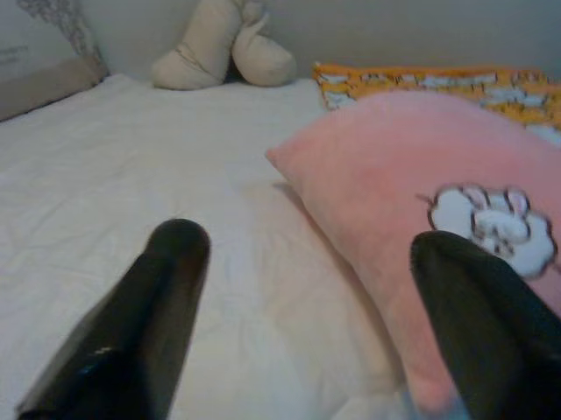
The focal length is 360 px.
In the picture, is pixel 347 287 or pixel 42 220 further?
pixel 42 220

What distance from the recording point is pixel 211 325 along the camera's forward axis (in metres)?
0.331

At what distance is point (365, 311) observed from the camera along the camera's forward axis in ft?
1.129

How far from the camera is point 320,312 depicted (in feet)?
1.127

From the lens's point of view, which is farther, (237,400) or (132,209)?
(132,209)

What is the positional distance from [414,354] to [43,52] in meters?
1.148

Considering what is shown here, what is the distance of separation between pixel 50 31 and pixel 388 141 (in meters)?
1.075

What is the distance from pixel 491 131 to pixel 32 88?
103.4cm

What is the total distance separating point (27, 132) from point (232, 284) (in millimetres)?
704

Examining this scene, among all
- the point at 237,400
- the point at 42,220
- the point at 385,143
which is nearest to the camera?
the point at 237,400

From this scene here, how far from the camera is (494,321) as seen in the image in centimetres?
6.8

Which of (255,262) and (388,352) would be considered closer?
(388,352)

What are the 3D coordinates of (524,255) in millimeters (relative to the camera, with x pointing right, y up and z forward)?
(159, -30, 236)

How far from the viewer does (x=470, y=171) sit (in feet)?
0.944

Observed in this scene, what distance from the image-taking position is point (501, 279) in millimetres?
72

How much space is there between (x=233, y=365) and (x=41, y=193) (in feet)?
1.401

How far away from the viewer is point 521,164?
28.4 centimetres

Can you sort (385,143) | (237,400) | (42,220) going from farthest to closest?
(42,220)
(385,143)
(237,400)

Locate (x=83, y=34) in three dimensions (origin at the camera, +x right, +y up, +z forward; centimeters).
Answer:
(-63.0, 56.1, 113.7)

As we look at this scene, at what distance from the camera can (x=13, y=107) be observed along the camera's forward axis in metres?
0.856

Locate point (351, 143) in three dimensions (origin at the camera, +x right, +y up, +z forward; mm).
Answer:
(73, 71, 381)

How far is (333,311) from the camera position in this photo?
0.344 m

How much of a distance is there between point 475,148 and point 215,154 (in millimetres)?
464
